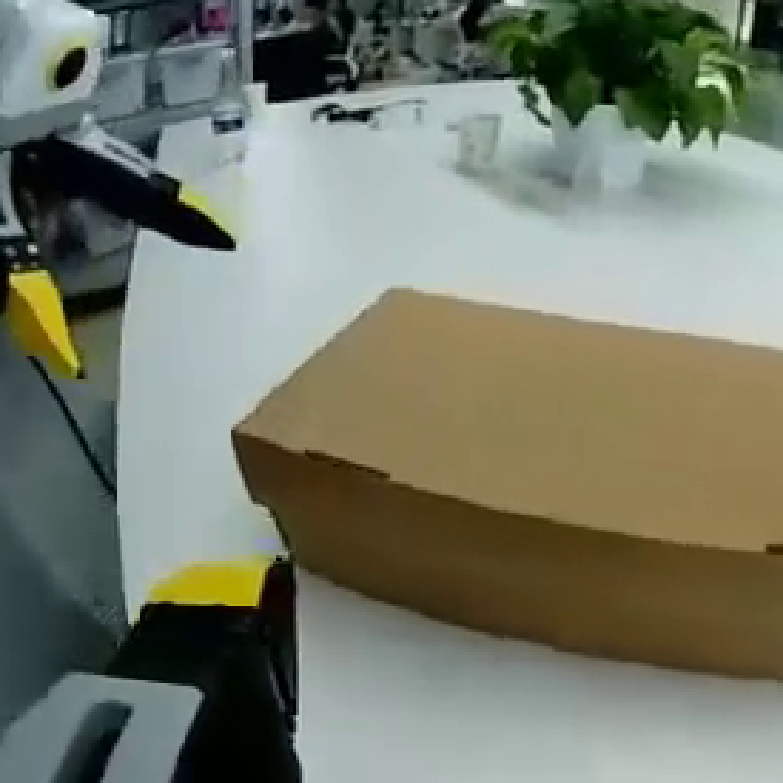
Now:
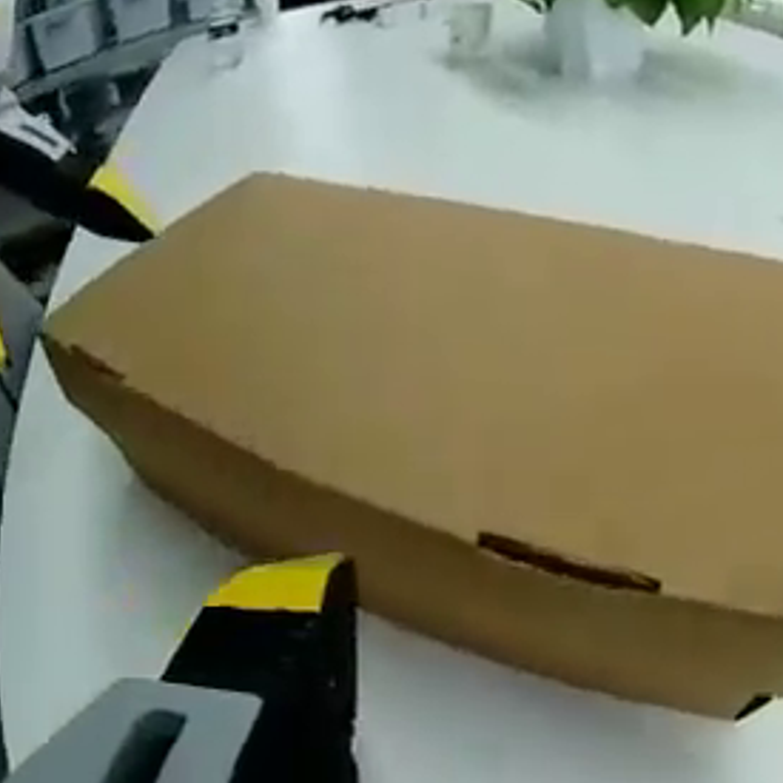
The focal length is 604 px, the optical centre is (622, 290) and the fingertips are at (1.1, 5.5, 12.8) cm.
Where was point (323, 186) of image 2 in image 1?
[457, 302]
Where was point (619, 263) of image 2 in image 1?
[714, 362]
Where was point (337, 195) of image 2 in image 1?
[473, 310]
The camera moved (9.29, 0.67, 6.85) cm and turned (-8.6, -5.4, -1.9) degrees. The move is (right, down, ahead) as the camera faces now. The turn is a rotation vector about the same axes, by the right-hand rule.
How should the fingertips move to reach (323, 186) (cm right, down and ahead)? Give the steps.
Same point in image 1: (457, 302)
Lens distortion: too large to triangulate
Depth by eye ≈ 26.4 cm
Right of the camera ≈ -14.5 cm
Down from the camera ≈ -5.1 cm
Offset = (right, down, depth) - fingertips = (-14.5, -5.1, 26.4) - (1.1, 5.5, 12.8) = (-15.6, -10.6, 13.6) cm
Between the fingers? no
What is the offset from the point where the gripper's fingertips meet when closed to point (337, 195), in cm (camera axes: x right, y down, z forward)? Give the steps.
Same point in image 1: (473, 310)
Lens distortion: too large to triangulate
Depth by eye ≈ 25.5 cm
Right of the camera ≈ -13.2 cm
Down from the camera ≈ -4.4 cm
Offset = (right, down, depth) - fingertips = (-13.2, -4.4, 25.5) - (1.1, 5.5, 12.8) = (-14.3, -9.9, 12.7) cm
Between the fingers? no
